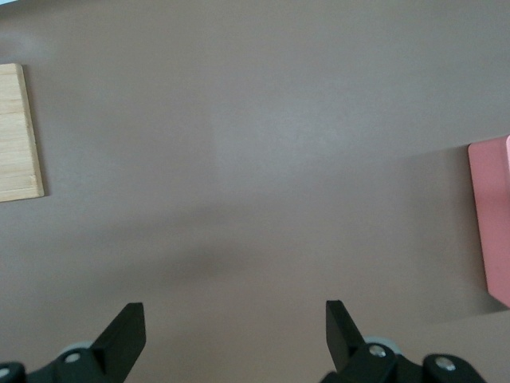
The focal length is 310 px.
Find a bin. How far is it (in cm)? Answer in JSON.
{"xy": [494, 215], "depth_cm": 53.2}
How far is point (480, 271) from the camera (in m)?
0.594
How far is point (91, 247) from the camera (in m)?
0.580
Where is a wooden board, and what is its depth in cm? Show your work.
Pixel: (20, 136)
Edge pixels: (22, 69), (22, 199)
Size in pixels = 199 - 69 = 130 px
True size ≈ 23.4 cm
Depth = focal length * true size / size in pixels = 310 * 23.4 / 130 = 55.8 cm
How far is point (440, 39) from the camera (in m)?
0.560
